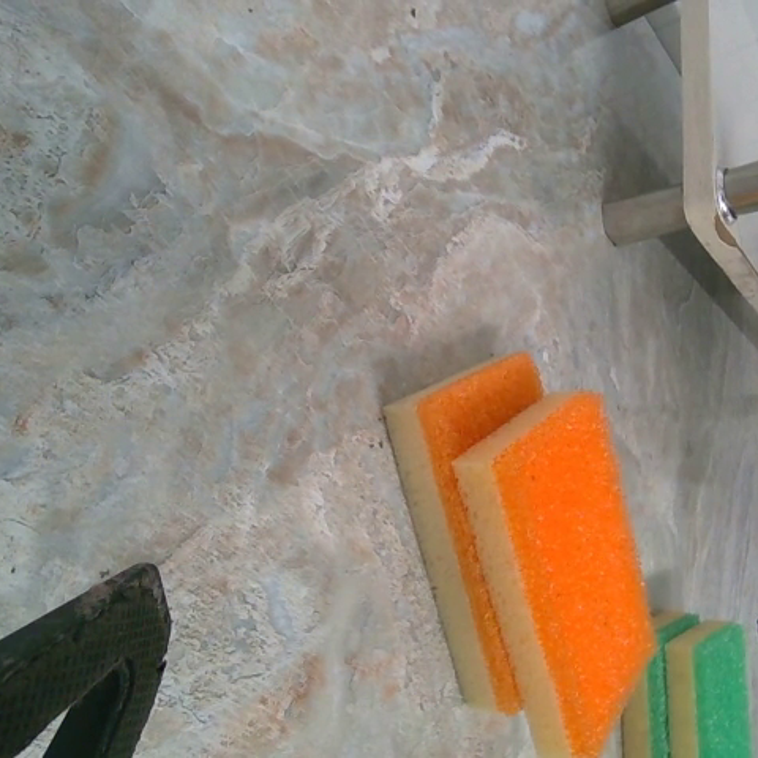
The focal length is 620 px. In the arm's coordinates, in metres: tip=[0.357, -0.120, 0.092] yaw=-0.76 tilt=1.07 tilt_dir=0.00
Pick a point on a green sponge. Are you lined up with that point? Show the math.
Green sponge: pixel (708, 698)
Where the gripper would land if it went straight down: (178, 559)
Error right in the image ≈ 0.255 m
Error up in the image ≈ -0.088 m
Image right, in the arm's axes = (cos(yaw), sin(yaw)) = (cos(-0.76), sin(-0.76)) = (0.725, -0.689)
Image up, in the arm's axes = (-sin(yaw), cos(yaw)) = (0.689, 0.725)
Move = error right × image right + error up × image up = 0.255 × (0.725, -0.689) + (-0.088) × (0.689, 0.725) = (0.124, -0.239) m
Goal = tip + move = (0.357, -0.120) + (0.124, -0.239) = (0.481, -0.359) m
Distance to move = √(0.124² + (-0.239)²) = 0.269 m
Lined up (within 0.02 m)? 0.269 ≥ 0.02, so no
